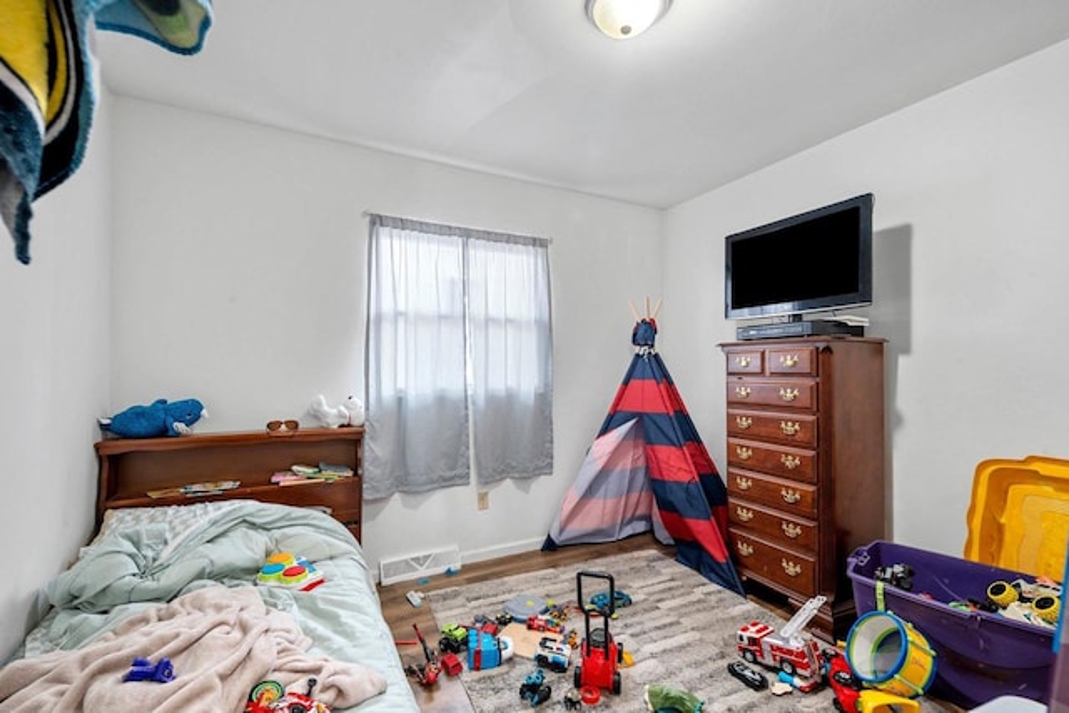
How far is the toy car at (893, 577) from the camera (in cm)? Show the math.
Opposite edges: (874, 571), (913, 578)
Real size ≈ 16.5 cm
Size in pixels = √((913 - 874)² + (578 - 571)²) = 40 px
Focal length ≈ 470 px
Distance from the camera = focal length · real size / size in pixels = 470 · 16.5 / 40 = 193.9 cm
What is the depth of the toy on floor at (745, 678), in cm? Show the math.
Opposite edges: (727, 665), (768, 687)
Real size ≈ 18.2 cm
Size in pixels = √((768 - 727)² + (687 - 665)²) = 47 px
Distance from the camera = focal length · real size / size in pixels = 470 · 18.2 / 47 = 182.0 cm
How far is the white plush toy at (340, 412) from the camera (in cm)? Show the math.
Opposite edges: (307, 411), (364, 412)
Real size ≈ 30.7 cm
Size in pixels = √((364 - 307)² + (412 - 411)²) = 57 px
Distance from the camera = focal length · real size / size in pixels = 470 · 30.7 / 57 = 253.1 cm
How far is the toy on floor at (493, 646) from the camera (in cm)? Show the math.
Opposite edges: (466, 649), (514, 649)
Real size ≈ 19.5 cm
Size in pixels = 514 - 466 = 48 px
Distance from the camera = focal length · real size / size in pixels = 470 · 19.5 / 48 = 190.9 cm
